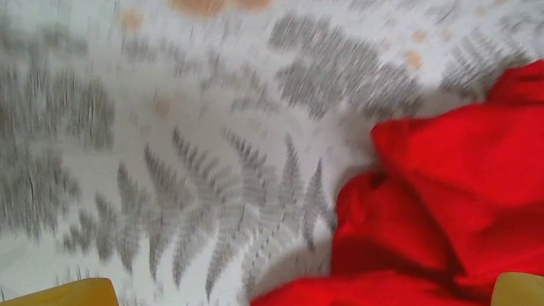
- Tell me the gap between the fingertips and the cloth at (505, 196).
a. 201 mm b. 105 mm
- a. 201 mm
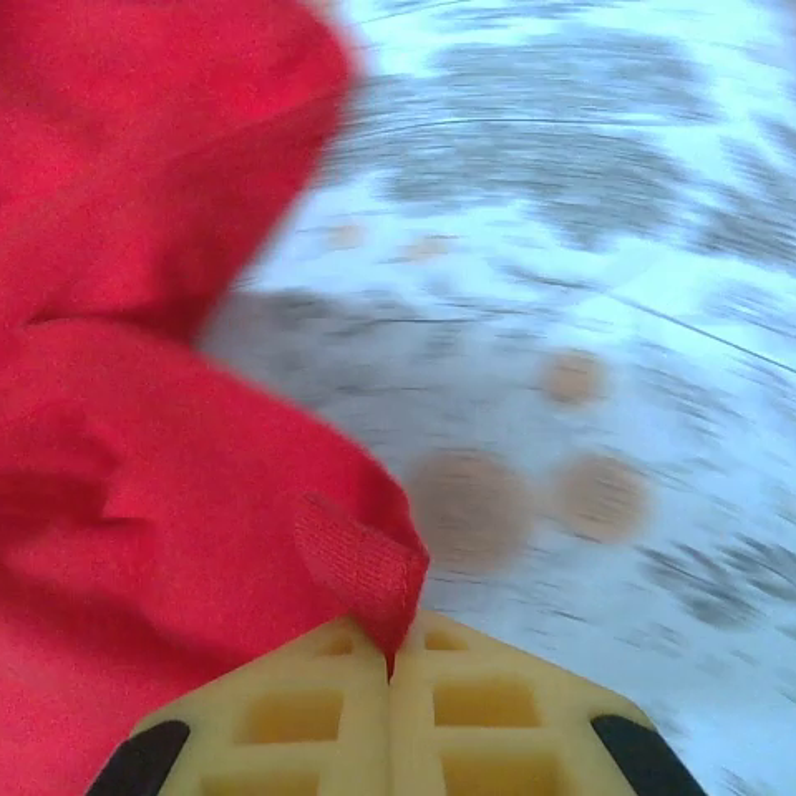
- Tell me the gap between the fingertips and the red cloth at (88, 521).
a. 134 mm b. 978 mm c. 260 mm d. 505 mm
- a. 134 mm
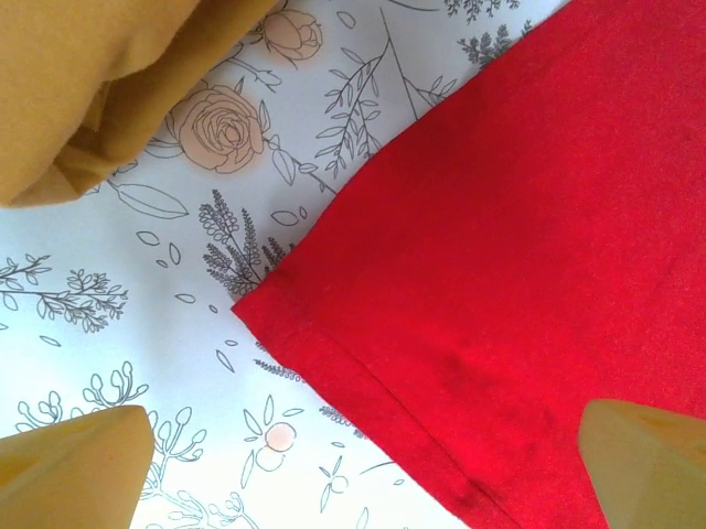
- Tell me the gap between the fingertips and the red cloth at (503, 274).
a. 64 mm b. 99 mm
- b. 99 mm
